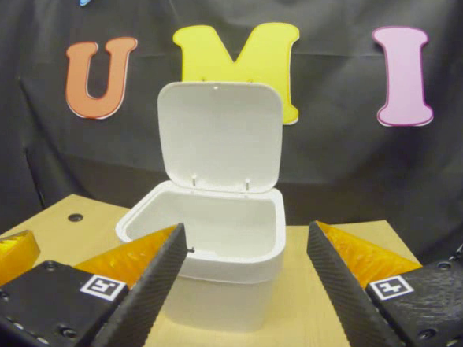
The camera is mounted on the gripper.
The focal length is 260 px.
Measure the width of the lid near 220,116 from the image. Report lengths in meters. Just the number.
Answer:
0.166
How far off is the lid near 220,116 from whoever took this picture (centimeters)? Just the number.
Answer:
33.4
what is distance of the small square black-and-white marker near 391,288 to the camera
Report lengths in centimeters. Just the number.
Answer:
6.4
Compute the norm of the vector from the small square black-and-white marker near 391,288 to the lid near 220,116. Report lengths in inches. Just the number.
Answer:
11.7
